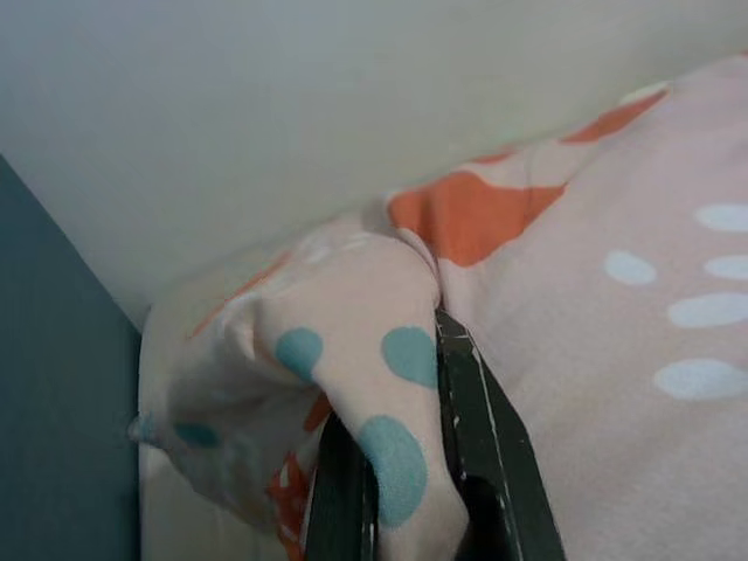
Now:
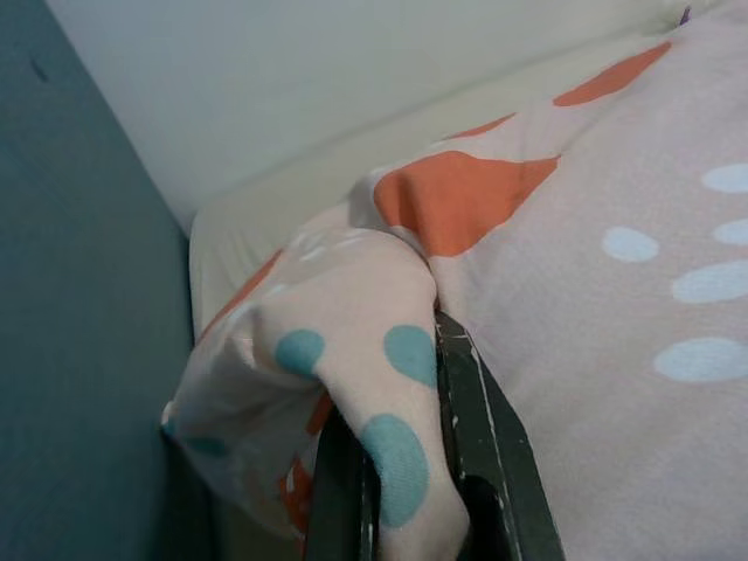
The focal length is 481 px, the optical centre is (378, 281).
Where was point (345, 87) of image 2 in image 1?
[283, 190]
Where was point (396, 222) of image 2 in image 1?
moved
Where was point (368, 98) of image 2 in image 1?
[308, 201]
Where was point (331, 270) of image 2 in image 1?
moved
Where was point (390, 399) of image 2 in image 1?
moved
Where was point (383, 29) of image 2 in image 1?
[326, 136]
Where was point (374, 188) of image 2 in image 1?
moved
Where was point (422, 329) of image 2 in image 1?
moved
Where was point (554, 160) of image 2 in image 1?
moved
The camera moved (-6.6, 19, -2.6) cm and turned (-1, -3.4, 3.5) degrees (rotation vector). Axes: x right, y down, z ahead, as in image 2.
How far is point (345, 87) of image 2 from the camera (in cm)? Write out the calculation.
Same point in image 1: (283, 190)
Lens distortion: small
Without the rotation = (283, 190) rotated by (1, 3.4, -3.5) degrees = (306, 187)
Disparity in y = 187 - 87 = 100 px
Pixels from centre = 187 - 281 = -94 px
Depth = (focal length * move down - pixels from centre * move ahead) / disparity = (481 * 19 - (-94) * (-2.6)) / 100 = (9139 - 244.4) / 100 = 8894.6 / 100 = 88.9 cm
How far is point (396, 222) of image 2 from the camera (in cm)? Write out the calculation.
Same point in image 1: it moved, so can't triangulate
Depth: about 11.7 cm
